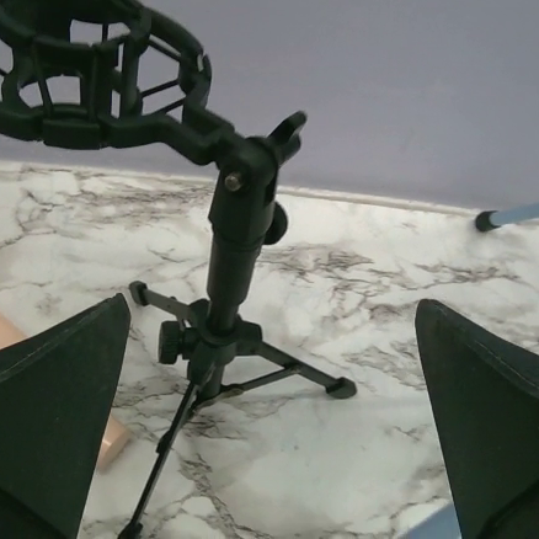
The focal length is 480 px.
Prompt: To line up sideways with the tripod mount at x=31, y=9, should the gripper move to the left or to the right?
Response: Left.

Prompt: Along the horizontal axis, is the tripod leg at x=175, y=427 left of the end effector?
Response: Yes.

Prompt: The tripod leg at x=175, y=427 stays where it is. Does the tripod mount at x=31, y=9 need to move up or down in the image to get there?
Response: Down.

